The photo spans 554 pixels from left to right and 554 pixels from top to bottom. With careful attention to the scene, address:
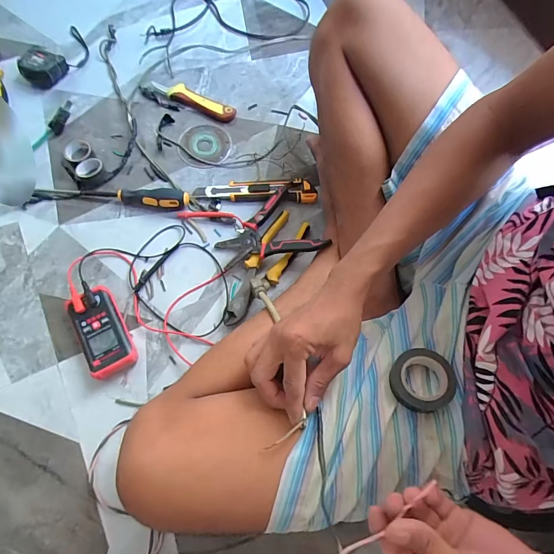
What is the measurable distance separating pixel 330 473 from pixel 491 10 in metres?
1.003

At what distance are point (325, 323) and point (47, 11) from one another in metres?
0.916

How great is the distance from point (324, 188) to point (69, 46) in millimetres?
566

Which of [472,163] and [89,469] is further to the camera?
[89,469]

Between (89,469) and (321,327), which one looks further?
(89,469)

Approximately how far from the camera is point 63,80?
2.108ft

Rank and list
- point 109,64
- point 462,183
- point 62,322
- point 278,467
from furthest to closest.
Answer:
point 109,64 > point 62,322 > point 462,183 > point 278,467

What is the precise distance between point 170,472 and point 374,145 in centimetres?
41.6

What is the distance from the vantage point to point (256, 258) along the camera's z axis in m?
0.530

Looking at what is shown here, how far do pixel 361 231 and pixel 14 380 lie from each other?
50.8 centimetres

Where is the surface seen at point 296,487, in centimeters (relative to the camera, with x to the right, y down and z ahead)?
(1.7, 19.0, 32.2)

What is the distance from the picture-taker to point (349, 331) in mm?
337

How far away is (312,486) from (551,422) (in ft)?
0.734

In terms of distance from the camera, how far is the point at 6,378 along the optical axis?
47.9 centimetres

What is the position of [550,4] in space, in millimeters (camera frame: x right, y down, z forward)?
(573, -571, 748)

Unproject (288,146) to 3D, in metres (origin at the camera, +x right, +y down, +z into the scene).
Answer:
(0.020, -0.232, 0.634)

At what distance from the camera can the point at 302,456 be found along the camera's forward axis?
1.070 ft

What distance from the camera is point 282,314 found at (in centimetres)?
43.9

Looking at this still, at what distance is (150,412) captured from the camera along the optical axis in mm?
356

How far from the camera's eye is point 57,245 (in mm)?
546

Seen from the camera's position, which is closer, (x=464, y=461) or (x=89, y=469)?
(x=464, y=461)

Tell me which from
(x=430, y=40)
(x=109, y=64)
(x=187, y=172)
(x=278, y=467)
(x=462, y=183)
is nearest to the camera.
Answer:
(x=278, y=467)

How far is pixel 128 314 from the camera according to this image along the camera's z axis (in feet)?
1.693
